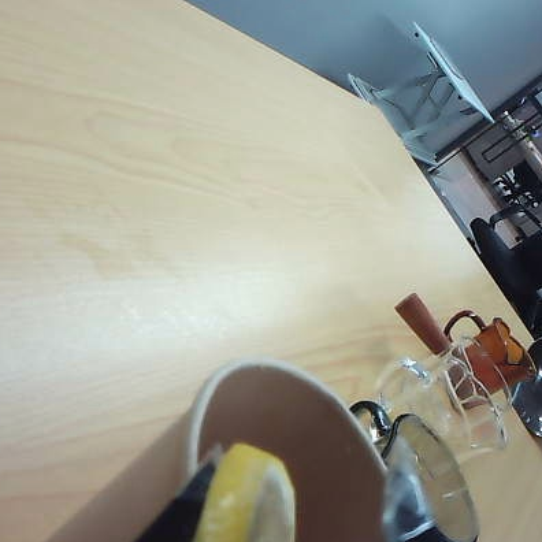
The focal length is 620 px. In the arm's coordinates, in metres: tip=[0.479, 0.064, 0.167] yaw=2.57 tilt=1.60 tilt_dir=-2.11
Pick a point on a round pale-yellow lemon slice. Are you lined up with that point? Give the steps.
Round pale-yellow lemon slice: pixel (244, 516)
Spot straight below the gripper: (285, 502)
Gap right in the picture ≈ -0.008 m
Gap up in the picture ≈ -0.009 m
Picture right, in the arm's axes = (cos(yaw), sin(yaw)) = (cos(2.57), sin(2.57)) = (-0.841, 0.541)
Picture up, in the arm's axes = (-sin(yaw), cos(yaw)) = (-0.541, -0.841)
Move = gap right × picture right + gap up × picture up = -0.008 × (-0.841, 0.541) + (-0.009) × (-0.541, -0.841) = (0.012, 0.003) m
New position = tip + move = (0.479, 0.064) + (0.012, 0.003) = (0.491, 0.067) m
Length of the move = √(0.012² + 0.003²) = 0.012 m
Lined up (within 0.02 m)? 0.012 < 0.02, so yes
